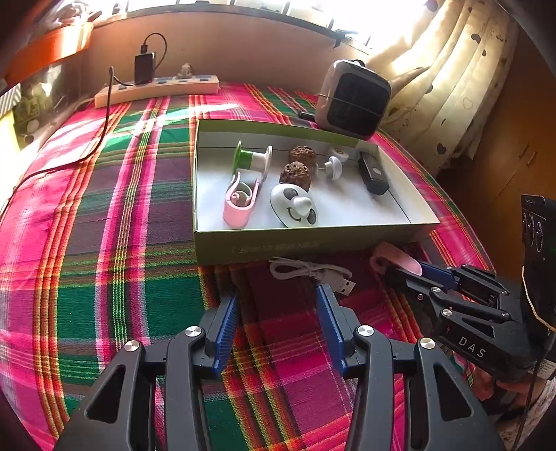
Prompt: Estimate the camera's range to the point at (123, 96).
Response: 25.2 centimeters

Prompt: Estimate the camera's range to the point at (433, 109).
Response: 52.0 centimeters

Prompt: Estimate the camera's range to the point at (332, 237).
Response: 14.1 centimeters

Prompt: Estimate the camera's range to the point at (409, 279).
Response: 14.0 centimeters

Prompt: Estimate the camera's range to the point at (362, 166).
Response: 24.9 centimeters

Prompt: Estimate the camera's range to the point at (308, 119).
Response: 34.2 centimeters

